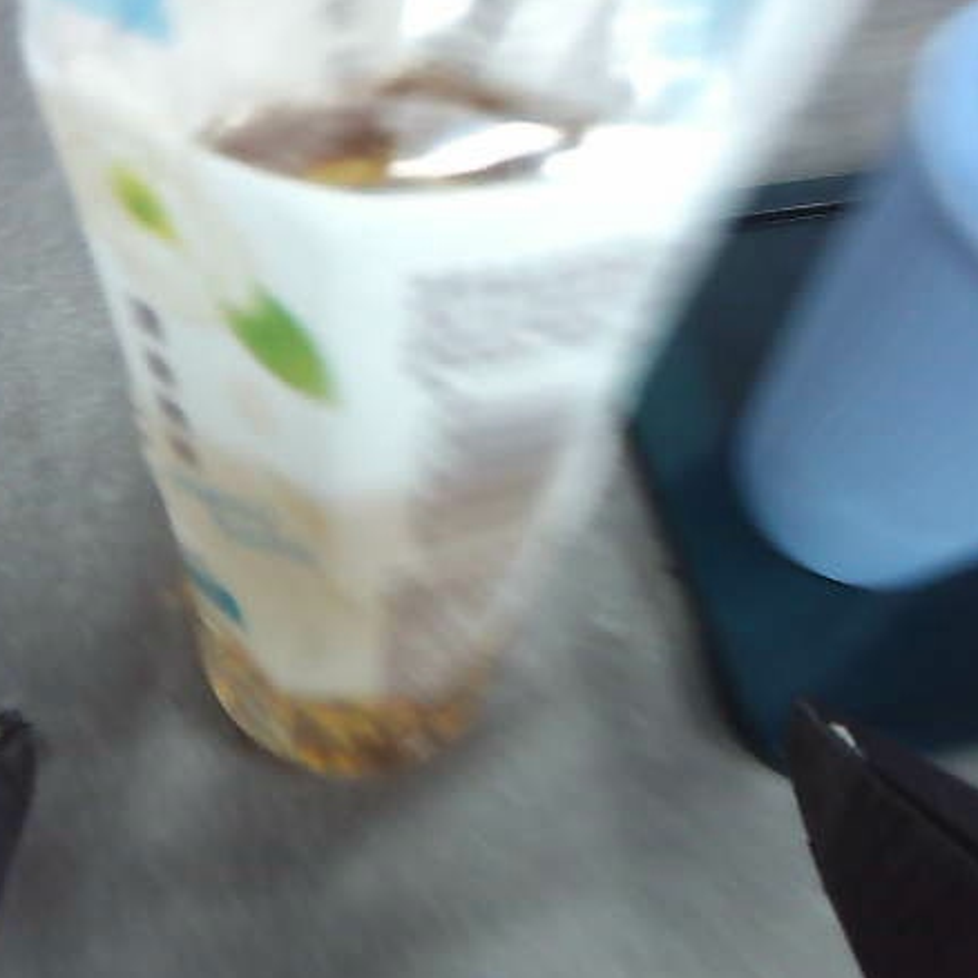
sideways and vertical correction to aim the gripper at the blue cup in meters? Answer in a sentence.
In the plane at right angles to the fingers, the tool must move to align with the blue cup by 0.092 m to the right and 0.016 m up.

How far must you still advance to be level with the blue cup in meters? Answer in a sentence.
The along-axis distance from the fingertips to the blue cup works out to 0.073 m.

